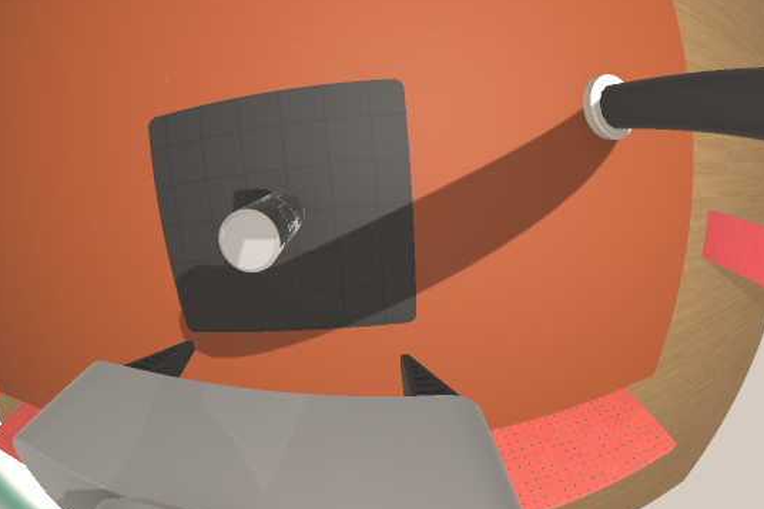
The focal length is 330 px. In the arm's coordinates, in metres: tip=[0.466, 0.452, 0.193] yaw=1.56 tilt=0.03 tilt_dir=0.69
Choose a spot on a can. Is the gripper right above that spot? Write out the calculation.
Can: pixel (261, 231)
Where the gripper would land: (330, 232)
Offset right in the image ~ -0.044 m
Offset up in the image ~ 0.033 m
Image right, in the arm's axes = (cos(yaw), sin(yaw)) = (cos(1.56), sin(1.56)) = (0.011, 1.000)
Image up, in the arm's axes = (-sin(yaw), cos(yaw)) = (-1.000, 0.011)
Move = offset right * image right + offset up * image up = -0.044 * (0.011, 1.000) + 0.033 * (-1.000, 0.011) = (-0.033, -0.044) m
New position = tip + move = (0.466, 0.452) + (-0.033, -0.044) = (0.433, 0.408) m
Distance to move = sqrt((-0.033)**2 + (-0.044)**2) = 0.055 m
Lined up (within 0.02 m)? 0.055 >= 0.02, so no
